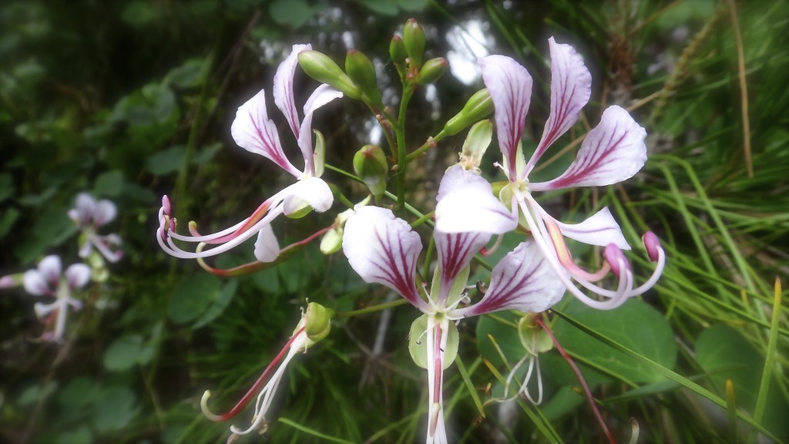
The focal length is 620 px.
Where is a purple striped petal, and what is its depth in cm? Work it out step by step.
Position in the image: (564, 94)
Endpoints: (528, 169), (572, 46)
Span in the image = √((572 − 528)² + (169 − 46)²) = 131 px
Physical span ≈ 2.1 cm
Distance = focal length × physical span / span in the image = 620 × 2.1 / 131 = 9.9 cm
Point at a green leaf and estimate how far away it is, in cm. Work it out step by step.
Position in the image: (622, 331)
Endpoints: (555, 324), (676, 351)
Span in the image = √((676 − 555)² + (351 − 324)²) = 124 px
Physical span ≈ 2.5 cm
Distance = focal length × physical span / span in the image = 620 × 2.5 / 124 = 12.5 cm
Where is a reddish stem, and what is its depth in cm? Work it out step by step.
Position in the image: (580, 379)
Endpoints: (537, 317), (615, 442)
Span in the image = √((615 − 537)² + (442 − 317)²) = 147 px
Physical span ≈ 2.4 cm
Distance = focal length × physical span / span in the image = 620 × 2.4 / 147 = 10.1 cm
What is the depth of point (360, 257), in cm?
9.5
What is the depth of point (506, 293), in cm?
10.3
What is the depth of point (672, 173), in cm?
17.6
